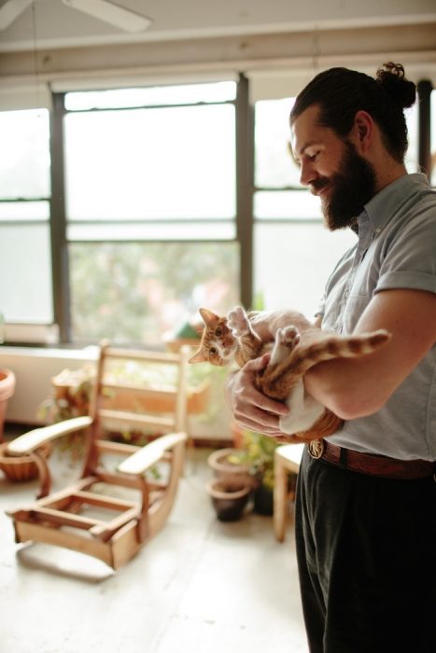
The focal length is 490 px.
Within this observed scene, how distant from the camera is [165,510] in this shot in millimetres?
2650

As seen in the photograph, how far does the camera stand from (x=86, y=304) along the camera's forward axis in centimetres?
450

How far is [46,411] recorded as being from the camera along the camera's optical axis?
3.59 meters

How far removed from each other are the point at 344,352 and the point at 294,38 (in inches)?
131

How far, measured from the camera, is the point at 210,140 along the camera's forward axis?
3727 mm

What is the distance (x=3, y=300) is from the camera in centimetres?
368

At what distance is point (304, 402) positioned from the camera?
0.82 meters

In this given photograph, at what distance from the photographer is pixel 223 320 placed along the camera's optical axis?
1058 mm

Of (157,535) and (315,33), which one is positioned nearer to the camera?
(157,535)

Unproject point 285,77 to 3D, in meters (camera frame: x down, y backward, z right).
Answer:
(-1.72, -3.40, 0.46)

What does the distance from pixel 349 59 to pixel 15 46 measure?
88.0 inches

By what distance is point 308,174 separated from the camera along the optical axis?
1.01 m

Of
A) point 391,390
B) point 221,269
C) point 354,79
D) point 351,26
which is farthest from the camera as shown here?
point 221,269

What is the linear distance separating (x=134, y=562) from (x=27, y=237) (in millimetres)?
2841

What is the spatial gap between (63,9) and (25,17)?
32 centimetres

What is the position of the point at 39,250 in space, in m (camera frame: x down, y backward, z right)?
(-0.64, -4.14, -1.50)

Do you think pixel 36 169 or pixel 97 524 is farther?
pixel 36 169

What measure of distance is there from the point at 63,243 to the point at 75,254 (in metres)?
0.13

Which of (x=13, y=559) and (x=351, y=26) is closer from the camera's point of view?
(x=13, y=559)

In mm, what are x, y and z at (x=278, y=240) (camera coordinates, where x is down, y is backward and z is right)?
(-657, -3746, 462)

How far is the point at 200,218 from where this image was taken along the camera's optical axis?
151 inches

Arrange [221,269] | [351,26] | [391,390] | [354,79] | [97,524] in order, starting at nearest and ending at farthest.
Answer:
[391,390]
[354,79]
[97,524]
[351,26]
[221,269]

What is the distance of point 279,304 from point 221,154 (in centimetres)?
122
